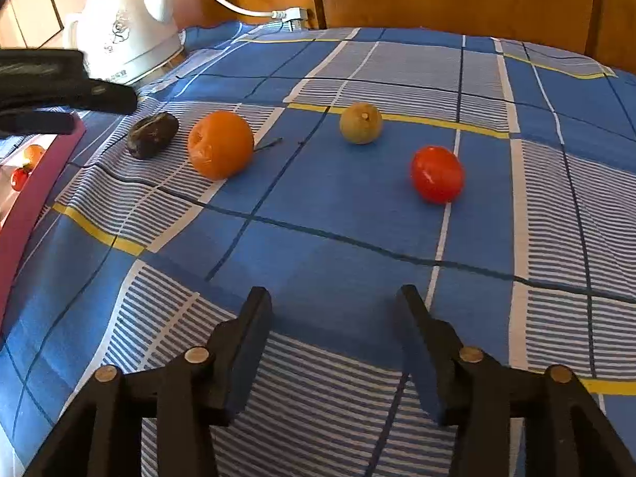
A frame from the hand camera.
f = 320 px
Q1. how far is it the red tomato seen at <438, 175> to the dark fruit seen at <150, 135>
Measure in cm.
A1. 19.4 cm.

